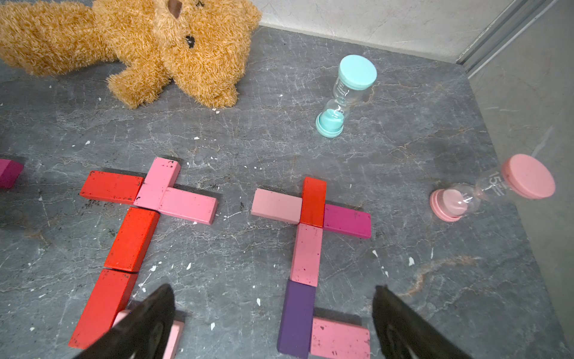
From what the wrist cam shows, up or down to be dead-on the purple block located at (294,340)? down
Measure the gap from the fingertips to the pink foot block located at (276,206). 15.2cm
Check the distance from my fingertips to the red block located at (128,249). 19.4cm
What is the forward (approach-axis) distance from the jaw tips to the purple block located at (294,340)? 4.8cm
How far left/right must the TCP travel to sit in line with the purple block located at (294,340)? right: 1.6cm
